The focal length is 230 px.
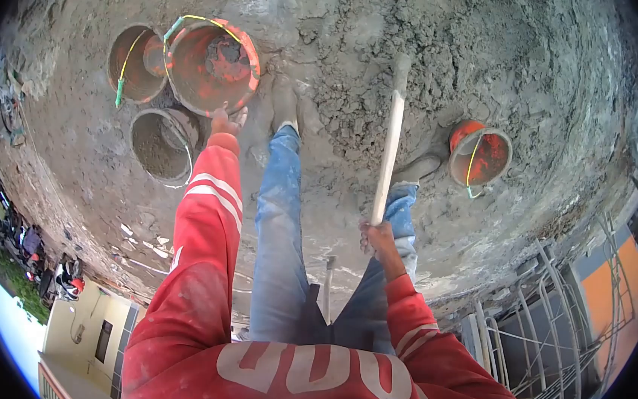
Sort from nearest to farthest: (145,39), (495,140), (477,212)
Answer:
(145,39) < (495,140) < (477,212)

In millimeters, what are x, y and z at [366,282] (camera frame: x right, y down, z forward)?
(130, 229, 600)

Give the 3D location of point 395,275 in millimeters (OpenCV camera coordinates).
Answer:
(173, 176, 488)

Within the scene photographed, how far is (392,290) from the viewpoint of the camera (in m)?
0.470

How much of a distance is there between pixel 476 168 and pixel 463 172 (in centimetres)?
10.2

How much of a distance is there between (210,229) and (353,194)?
89.2cm

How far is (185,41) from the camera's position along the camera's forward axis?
0.452 metres

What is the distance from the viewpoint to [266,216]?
0.532 meters

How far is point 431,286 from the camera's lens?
1953mm

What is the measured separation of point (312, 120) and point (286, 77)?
18.5 centimetres

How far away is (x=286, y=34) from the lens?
58.2cm

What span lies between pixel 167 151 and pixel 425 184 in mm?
1183

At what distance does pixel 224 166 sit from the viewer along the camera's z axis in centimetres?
39.7

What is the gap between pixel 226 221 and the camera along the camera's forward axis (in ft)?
1.081

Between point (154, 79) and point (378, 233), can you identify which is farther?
point (154, 79)

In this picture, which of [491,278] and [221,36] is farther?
[491,278]

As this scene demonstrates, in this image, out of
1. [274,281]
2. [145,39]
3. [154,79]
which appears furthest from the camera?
[154,79]

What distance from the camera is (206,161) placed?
39.1 centimetres

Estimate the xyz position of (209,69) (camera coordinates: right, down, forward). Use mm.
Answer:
(-395, -456, 662)

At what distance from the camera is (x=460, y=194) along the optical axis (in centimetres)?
114.7

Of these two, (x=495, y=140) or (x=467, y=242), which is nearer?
(x=495, y=140)

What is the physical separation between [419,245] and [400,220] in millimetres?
823

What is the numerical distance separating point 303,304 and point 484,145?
3.410ft
